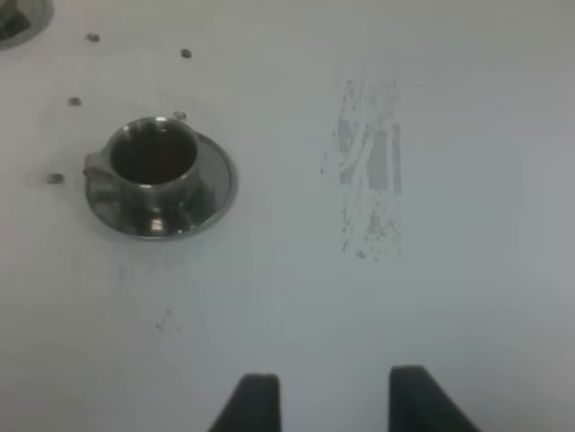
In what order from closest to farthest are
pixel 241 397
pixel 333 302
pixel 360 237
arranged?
1. pixel 241 397
2. pixel 333 302
3. pixel 360 237

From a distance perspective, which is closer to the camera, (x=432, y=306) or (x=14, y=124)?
(x=432, y=306)

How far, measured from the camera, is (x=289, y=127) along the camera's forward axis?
0.50 m

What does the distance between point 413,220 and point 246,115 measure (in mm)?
148

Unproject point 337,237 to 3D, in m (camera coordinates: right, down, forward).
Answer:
(0.033, 0.014, 0.445)

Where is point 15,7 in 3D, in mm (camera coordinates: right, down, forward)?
(-210, -161, 543)

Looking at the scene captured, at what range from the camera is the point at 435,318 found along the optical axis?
411 mm

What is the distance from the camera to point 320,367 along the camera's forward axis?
388 mm

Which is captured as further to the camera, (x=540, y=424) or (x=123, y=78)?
(x=123, y=78)

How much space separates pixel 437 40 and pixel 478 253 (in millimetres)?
214

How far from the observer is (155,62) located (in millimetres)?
540

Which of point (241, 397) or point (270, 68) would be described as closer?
point (241, 397)

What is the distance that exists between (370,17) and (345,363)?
322 millimetres

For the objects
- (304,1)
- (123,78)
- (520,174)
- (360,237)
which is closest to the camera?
(360,237)

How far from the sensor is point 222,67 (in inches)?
21.28

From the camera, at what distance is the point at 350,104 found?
52.3cm

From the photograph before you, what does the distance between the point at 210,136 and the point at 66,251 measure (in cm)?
13.1

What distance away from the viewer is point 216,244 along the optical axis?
43.7cm

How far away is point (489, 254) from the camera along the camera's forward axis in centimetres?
44.2

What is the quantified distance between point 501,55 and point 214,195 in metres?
0.28

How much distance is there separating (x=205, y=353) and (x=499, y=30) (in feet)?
1.25

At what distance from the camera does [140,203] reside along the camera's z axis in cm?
42.6

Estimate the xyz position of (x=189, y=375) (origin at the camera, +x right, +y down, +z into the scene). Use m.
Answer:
(-0.055, 0.089, 0.382)
